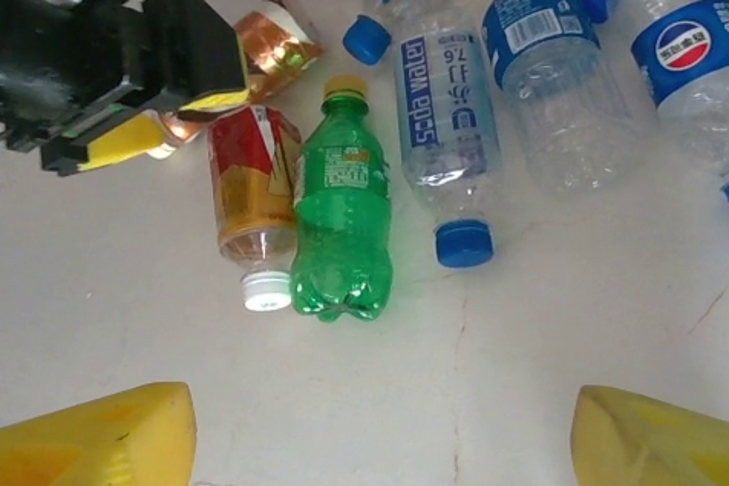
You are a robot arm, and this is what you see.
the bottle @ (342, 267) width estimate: 5.6 cm
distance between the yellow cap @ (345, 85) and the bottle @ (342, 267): 13.1 cm
